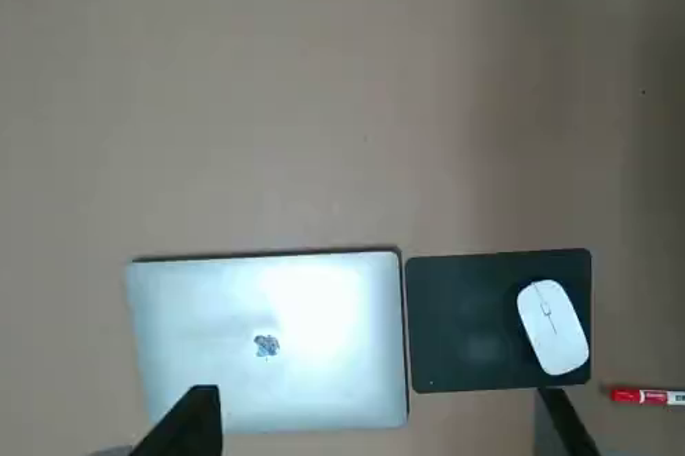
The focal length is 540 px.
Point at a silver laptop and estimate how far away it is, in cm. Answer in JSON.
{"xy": [295, 334], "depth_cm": 60.3}
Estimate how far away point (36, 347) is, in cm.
61.5
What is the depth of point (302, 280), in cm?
59.3
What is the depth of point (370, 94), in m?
0.57
